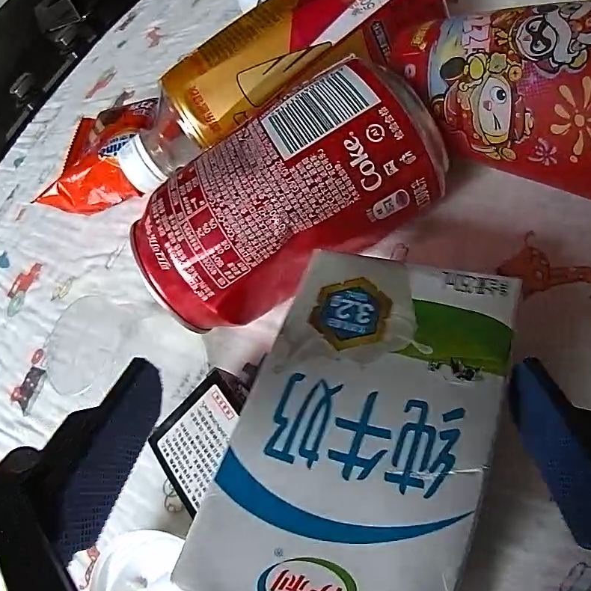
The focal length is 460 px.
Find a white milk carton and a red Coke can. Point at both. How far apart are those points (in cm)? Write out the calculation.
White milk carton: pixel (337, 514), depth: about 8.9 cm
Red Coke can: pixel (345, 156), depth: about 14.3 cm
Offset in the image plane: about 8.6 cm
Depth offset = 14.3 - 8.9 = 5.4 cm
Straight-line distance = sqrt(offset in the image plane^2 + depth offset^2) = sqrt(8.6^2 + 5.4^2) = 10.2 cm
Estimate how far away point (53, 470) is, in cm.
6.5
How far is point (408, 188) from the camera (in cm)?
15.2
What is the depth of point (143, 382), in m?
0.102
